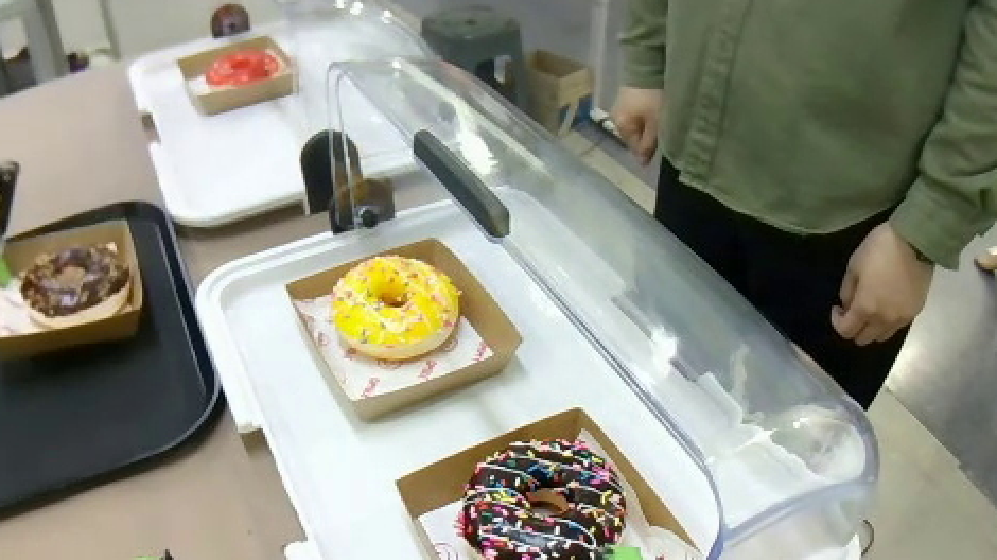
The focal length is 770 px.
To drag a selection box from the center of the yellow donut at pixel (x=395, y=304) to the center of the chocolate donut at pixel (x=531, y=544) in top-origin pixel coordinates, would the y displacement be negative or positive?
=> positive
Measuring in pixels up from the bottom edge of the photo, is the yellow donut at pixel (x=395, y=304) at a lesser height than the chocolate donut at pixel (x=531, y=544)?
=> no
